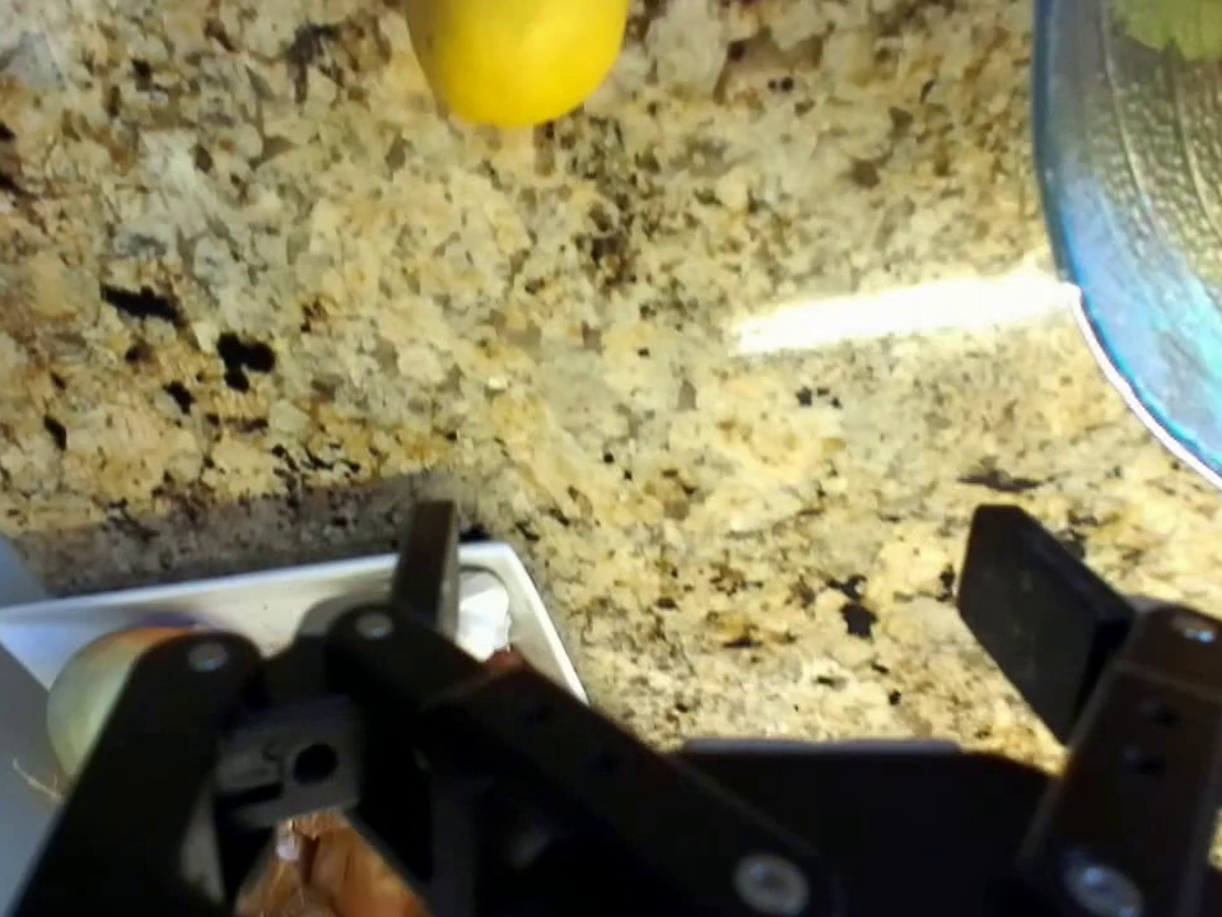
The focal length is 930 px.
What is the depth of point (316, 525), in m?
0.405
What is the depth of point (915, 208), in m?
0.275
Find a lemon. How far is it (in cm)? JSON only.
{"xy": [514, 55], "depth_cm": 21.3}
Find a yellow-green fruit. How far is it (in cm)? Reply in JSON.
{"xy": [84, 692], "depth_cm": 39.0}
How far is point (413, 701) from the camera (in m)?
0.097
